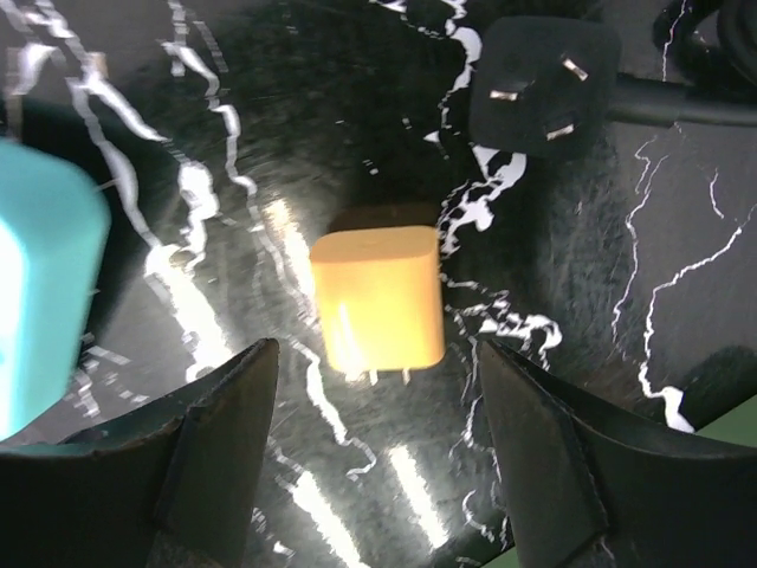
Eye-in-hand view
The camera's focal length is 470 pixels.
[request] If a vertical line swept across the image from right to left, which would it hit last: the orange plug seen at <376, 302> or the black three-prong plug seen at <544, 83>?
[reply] the orange plug
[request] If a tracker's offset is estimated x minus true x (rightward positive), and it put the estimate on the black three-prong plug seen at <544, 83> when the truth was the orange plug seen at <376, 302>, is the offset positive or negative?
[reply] positive
